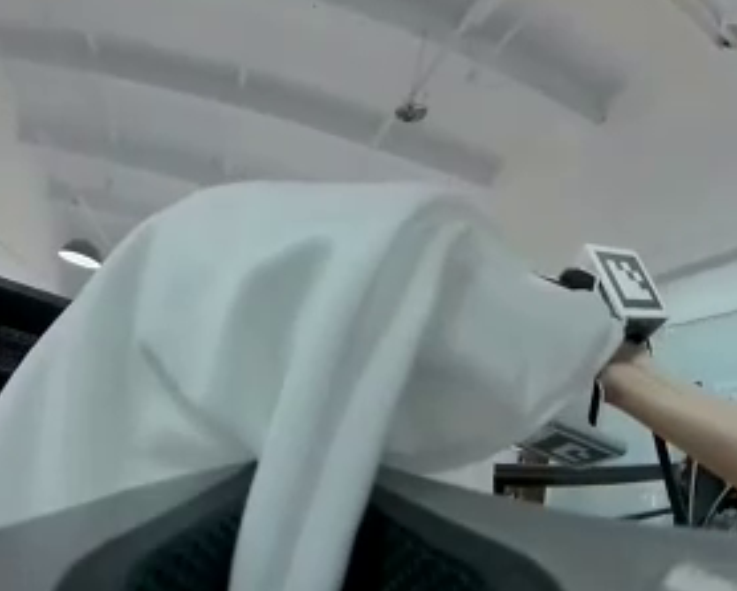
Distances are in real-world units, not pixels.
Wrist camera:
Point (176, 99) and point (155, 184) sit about 5.1 feet from each other.
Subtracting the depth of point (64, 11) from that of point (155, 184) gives 7.6 feet.
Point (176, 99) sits 11.0 feet from the camera.
